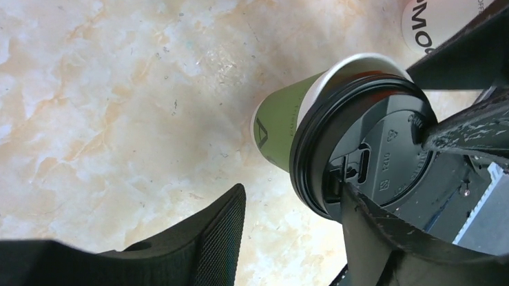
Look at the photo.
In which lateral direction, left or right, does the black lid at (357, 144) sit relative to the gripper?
Easy: right.

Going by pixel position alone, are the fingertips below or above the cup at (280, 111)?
In the image, the fingertips are below the cup at (280, 111).

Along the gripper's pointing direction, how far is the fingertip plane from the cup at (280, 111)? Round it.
The cup at (280, 111): 6 centimeters.

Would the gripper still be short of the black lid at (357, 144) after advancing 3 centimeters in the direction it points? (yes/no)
no

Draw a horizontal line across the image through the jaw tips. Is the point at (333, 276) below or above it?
In the image, the point at (333, 276) is below the jaw tips.

